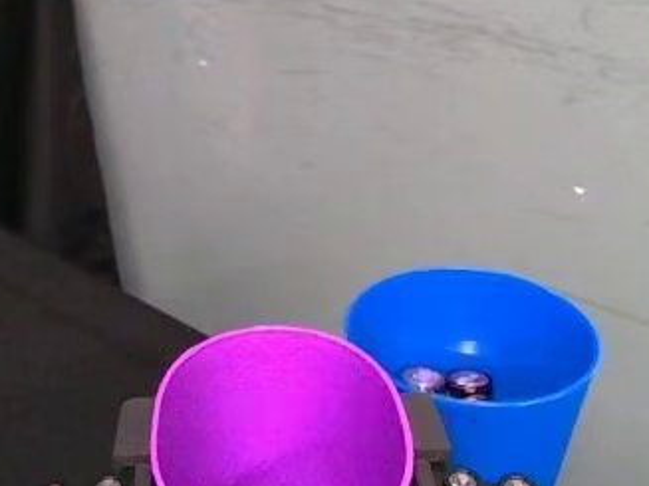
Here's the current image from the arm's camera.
The picture puts the purple cup at (280, 459) at a depth of 7.1 inches.
Judging by eye, the blue cup at (503, 381) is 9.5 inches from the camera.
Point (483, 324) lies at roughly 9.6 inches from the camera.
The picture puts point (133, 282) at a depth of 41.8 inches.
The distance from the camera to point (296, 429) comes out to 7.0 inches.
Point (465, 171) appears at a camera distance of 26.1 inches.
The distance from the camera to point (179, 423) is 6.6 inches.
